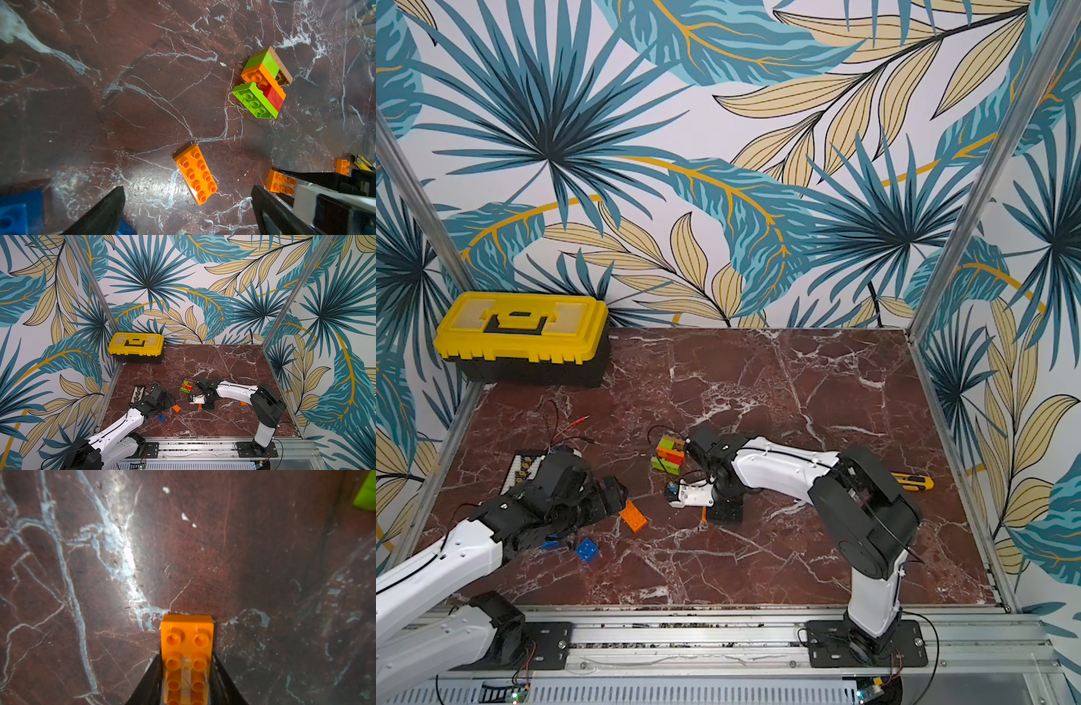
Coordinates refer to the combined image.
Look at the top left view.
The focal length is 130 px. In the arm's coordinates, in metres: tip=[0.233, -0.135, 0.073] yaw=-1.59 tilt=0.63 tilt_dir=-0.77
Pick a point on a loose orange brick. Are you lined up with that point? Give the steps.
Loose orange brick: pixel (195, 175)
Going straight down, the gripper lands at: (163, 163)
Error right in the picture ≈ 0.034 m
Error up in the picture ≈ -0.013 m
Picture right, in the arm's axes = (cos(yaw), sin(yaw)) = (cos(-1.59), sin(-1.59)) = (-0.019, -1.000)
Picture up, in the arm's axes = (-sin(yaw), cos(yaw)) = (1.000, -0.019)
Move = error right · picture right + error up · picture up = 0.034 · (-0.019, -1.000) + (-0.013) · (1.000, -0.019) = (-0.014, -0.034) m
New position = tip + move = (0.233, -0.135) + (-0.014, -0.034) = (0.219, -0.169) m
Distance to move = √((-0.014)² + (-0.034)²) = 0.037 m
Lined up (within 0.02 m)? 0.037 ≥ 0.02, so no
